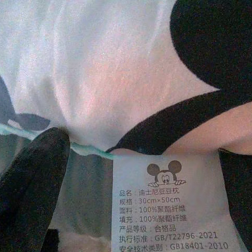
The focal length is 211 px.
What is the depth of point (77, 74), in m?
0.08
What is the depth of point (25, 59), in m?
0.08
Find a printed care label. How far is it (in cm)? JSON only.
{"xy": [167, 205], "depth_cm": 9.0}
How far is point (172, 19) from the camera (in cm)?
6.4
